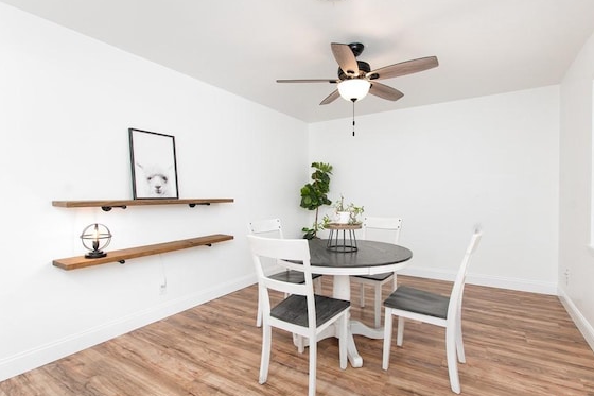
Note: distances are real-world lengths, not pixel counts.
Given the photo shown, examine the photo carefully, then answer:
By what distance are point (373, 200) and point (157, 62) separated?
337 cm

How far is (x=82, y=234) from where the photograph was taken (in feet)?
8.00

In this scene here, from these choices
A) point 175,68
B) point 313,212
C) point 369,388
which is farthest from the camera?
point 313,212

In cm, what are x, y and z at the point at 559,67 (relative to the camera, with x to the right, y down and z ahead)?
(266, -132, 285)

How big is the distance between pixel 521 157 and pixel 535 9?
7.00ft

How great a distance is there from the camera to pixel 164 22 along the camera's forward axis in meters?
2.27

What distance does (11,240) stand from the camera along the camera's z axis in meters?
2.11

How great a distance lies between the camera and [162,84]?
304 centimetres

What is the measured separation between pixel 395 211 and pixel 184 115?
318 cm

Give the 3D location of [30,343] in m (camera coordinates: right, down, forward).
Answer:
(-1.89, 1.04, 2.17)

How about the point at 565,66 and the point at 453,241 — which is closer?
the point at 565,66

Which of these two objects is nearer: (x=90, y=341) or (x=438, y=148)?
(x=90, y=341)

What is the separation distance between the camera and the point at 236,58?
2826mm

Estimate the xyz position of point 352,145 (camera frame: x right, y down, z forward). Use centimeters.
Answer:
(93, -86, 482)

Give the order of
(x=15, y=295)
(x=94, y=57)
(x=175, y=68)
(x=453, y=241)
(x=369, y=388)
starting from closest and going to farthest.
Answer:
(x=369, y=388) < (x=15, y=295) < (x=94, y=57) < (x=175, y=68) < (x=453, y=241)

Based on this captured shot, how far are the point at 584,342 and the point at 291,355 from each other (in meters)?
2.36

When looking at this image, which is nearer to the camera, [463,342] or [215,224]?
[463,342]

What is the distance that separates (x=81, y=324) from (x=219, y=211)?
167 centimetres

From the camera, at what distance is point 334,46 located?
6.16ft

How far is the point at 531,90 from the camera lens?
11.3 feet

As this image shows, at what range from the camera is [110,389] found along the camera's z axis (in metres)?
1.90

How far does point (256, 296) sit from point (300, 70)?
8.53 feet

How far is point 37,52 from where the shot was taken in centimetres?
225
